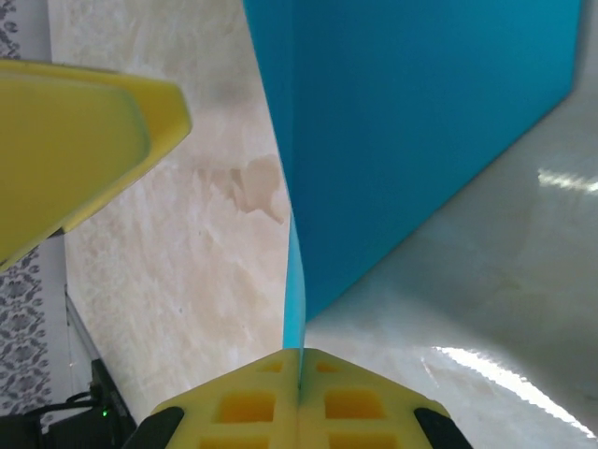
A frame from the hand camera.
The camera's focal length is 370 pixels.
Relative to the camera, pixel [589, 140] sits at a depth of 7.7cm.
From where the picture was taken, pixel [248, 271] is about 18.2cm away.
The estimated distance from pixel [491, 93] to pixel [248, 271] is 13.0cm.
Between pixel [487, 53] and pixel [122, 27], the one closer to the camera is pixel [487, 53].
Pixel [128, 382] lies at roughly 37.3cm from the camera.
